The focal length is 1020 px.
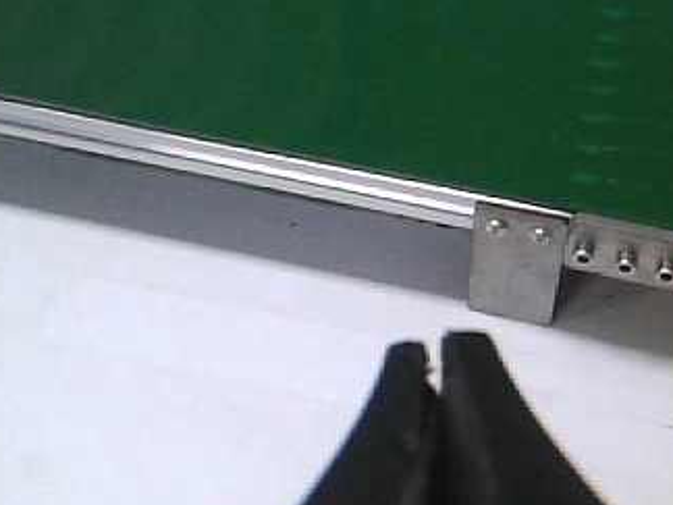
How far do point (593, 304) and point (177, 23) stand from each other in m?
0.199

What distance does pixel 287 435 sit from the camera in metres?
0.383

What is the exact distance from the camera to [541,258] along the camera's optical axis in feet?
1.191

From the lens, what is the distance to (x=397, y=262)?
42.1cm

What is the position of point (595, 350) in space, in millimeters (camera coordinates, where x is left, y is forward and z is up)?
(-99, 392, -38)

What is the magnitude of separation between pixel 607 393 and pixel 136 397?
0.572 ft

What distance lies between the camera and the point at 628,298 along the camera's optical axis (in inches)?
15.89

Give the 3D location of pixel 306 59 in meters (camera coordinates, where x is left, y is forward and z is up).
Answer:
(0.012, 0.390, 0.074)

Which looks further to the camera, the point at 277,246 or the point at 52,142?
the point at 277,246

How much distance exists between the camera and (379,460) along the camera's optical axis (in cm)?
8.8

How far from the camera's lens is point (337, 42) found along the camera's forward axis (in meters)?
0.394

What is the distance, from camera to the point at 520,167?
354mm

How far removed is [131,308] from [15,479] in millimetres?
73

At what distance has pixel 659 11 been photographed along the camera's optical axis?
393 millimetres

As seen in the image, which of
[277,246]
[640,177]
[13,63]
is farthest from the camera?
[277,246]

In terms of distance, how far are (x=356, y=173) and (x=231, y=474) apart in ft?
0.374

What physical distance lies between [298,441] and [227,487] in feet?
0.093

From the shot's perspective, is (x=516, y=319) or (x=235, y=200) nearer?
(x=516, y=319)

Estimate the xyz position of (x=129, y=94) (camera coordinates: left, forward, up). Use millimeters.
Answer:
(77, 385, 59)

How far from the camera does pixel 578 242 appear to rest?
1.138ft

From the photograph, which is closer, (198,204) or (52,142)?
(52,142)

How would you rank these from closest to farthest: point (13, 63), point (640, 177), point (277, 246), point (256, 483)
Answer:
point (640, 177)
point (256, 483)
point (13, 63)
point (277, 246)

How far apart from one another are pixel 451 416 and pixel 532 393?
299mm
